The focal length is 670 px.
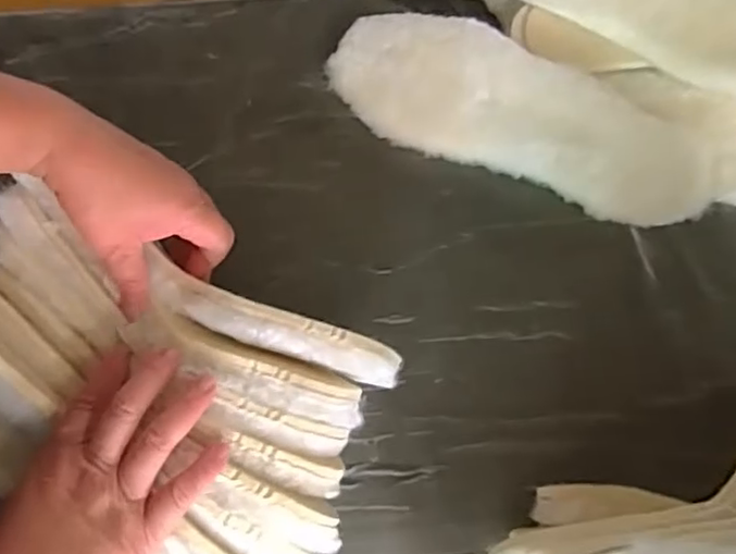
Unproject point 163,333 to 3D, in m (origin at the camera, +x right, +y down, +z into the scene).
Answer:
(-0.126, 0.034, 0.396)

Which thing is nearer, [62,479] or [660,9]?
[62,479]

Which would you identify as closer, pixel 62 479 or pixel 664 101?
pixel 62 479

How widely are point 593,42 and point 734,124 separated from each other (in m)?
0.117

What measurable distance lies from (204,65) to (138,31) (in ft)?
0.204

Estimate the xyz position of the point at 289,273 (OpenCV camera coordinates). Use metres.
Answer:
(-0.063, -0.003, 0.516)

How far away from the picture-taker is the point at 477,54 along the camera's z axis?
1.670 feet

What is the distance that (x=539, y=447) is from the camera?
508 mm

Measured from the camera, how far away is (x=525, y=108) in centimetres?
51.4

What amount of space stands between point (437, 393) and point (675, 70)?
0.937 ft

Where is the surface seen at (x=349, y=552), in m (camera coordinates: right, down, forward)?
(-0.016, 0.190, 0.475)

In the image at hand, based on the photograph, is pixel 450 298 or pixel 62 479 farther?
pixel 450 298

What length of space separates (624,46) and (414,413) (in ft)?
1.008

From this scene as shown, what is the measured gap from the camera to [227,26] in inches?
21.04

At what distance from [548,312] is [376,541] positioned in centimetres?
21.0

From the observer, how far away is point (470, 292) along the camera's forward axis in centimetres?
52.4

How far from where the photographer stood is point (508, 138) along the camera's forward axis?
0.522m

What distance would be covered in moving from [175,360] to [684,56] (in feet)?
1.319

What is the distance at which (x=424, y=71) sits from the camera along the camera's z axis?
510 millimetres

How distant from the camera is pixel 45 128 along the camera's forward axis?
347 mm

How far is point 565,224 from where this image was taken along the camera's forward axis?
1.783 ft
